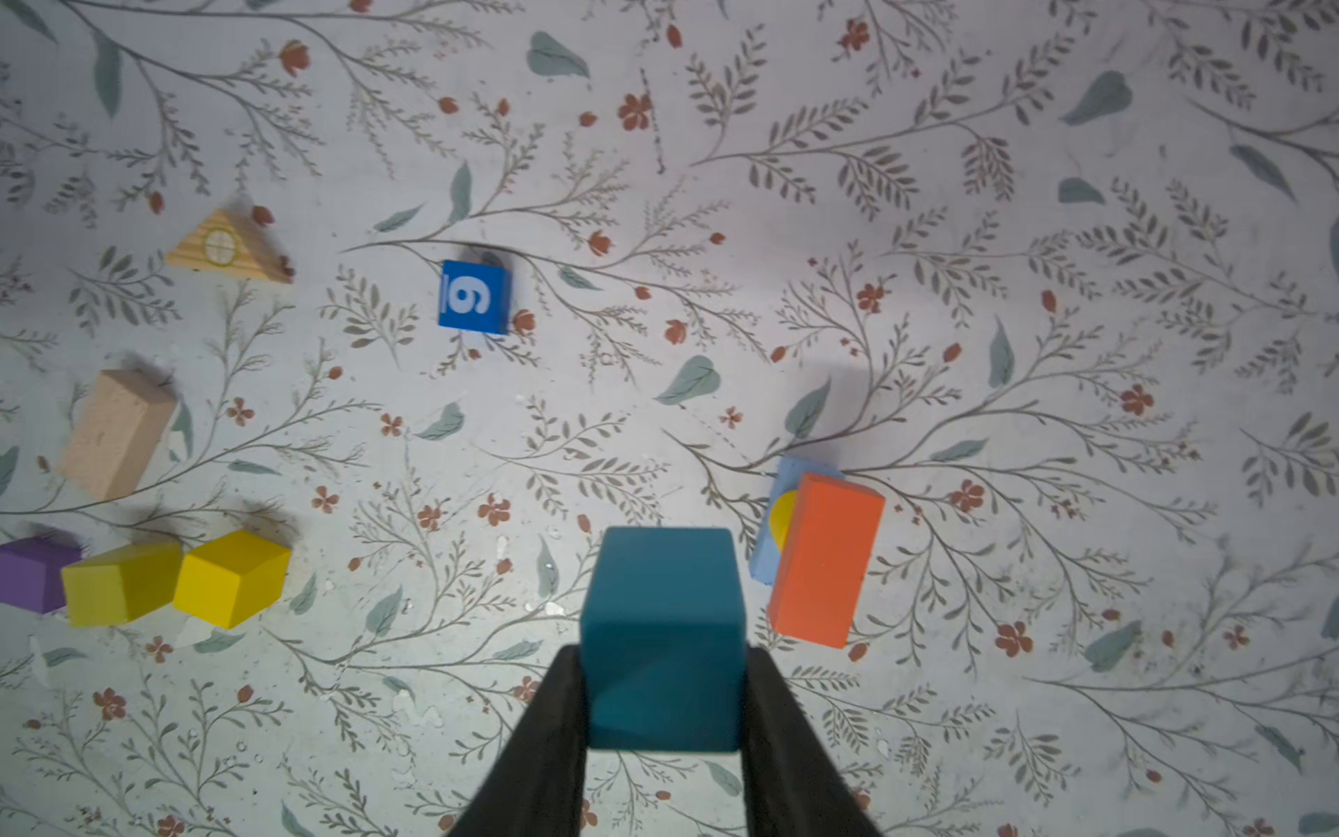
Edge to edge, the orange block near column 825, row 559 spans 3.3 cm.
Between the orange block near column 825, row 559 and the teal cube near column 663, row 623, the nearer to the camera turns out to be the teal cube.
